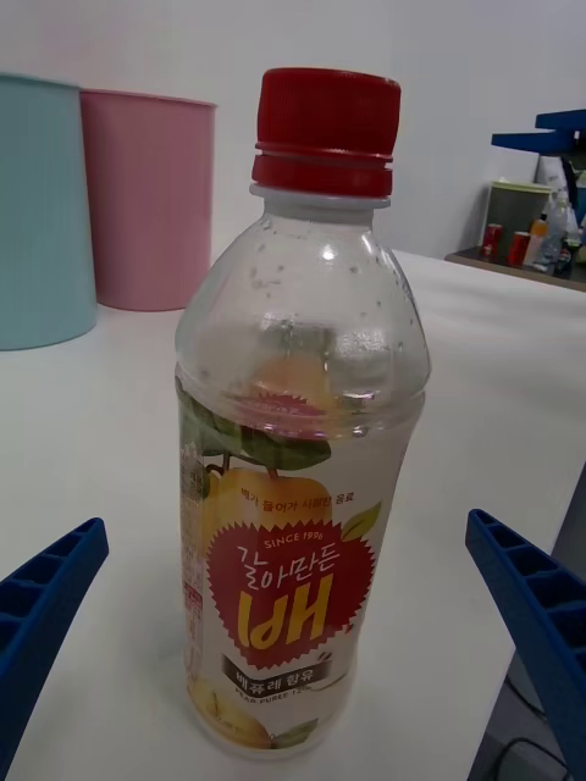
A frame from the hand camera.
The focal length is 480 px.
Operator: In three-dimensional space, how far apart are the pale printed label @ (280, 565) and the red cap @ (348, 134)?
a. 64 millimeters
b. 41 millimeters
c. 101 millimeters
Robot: c. 101 millimeters
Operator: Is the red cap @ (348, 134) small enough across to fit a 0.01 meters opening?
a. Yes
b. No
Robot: b. No
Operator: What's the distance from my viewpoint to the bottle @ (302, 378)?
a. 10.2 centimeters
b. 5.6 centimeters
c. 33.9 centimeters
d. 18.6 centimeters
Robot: a. 10.2 centimeters
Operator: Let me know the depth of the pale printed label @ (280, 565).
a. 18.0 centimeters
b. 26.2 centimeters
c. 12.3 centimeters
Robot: c. 12.3 centimeters
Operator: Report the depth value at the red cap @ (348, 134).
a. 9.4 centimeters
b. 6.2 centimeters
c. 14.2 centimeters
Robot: a. 9.4 centimeters
